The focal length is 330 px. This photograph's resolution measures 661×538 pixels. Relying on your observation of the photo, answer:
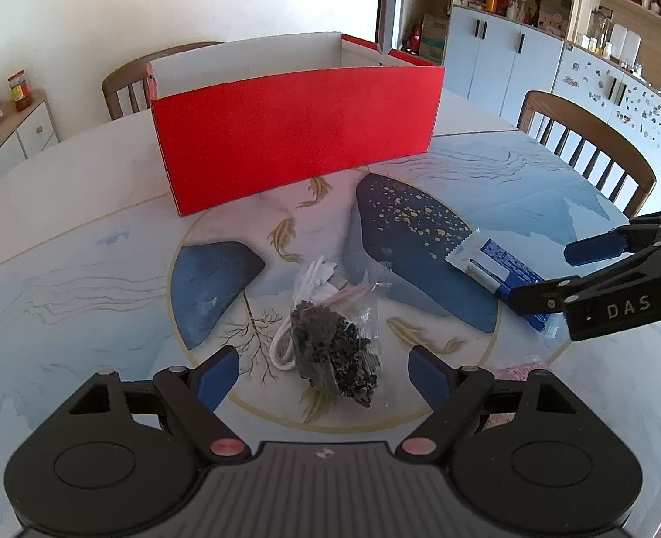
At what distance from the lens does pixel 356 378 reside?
13.9 cm

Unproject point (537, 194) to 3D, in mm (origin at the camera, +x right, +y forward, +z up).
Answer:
(244, 321, 87)

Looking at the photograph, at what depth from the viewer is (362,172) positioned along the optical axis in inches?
12.37

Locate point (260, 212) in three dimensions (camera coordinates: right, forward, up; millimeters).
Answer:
(-58, 267, 47)

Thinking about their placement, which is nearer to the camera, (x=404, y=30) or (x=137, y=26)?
(x=137, y=26)

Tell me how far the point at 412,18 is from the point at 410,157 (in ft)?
9.656

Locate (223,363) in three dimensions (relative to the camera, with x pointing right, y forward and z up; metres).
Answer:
(-0.040, 0.116, -0.036)

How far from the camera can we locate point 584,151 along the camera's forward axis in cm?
137.4

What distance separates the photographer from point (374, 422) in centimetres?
15.8

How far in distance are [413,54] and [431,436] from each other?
10.212 feet

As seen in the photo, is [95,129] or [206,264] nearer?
[206,264]

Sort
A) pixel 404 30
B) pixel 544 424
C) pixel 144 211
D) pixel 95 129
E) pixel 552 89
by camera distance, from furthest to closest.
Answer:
1. pixel 404 30
2. pixel 552 89
3. pixel 95 129
4. pixel 144 211
5. pixel 544 424

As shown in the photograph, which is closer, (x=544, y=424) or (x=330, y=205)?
(x=544, y=424)

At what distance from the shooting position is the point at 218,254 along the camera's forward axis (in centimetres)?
23.3

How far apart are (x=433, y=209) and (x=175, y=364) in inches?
9.50

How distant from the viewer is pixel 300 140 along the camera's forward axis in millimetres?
266

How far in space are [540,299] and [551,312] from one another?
0.011m

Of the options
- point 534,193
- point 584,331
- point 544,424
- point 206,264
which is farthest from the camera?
point 534,193

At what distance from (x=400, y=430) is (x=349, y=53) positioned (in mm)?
458

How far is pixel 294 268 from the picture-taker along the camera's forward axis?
22.7 centimetres

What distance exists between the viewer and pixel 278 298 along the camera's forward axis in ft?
0.686

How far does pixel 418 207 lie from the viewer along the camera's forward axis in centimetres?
28.2

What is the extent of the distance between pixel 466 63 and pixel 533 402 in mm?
2635
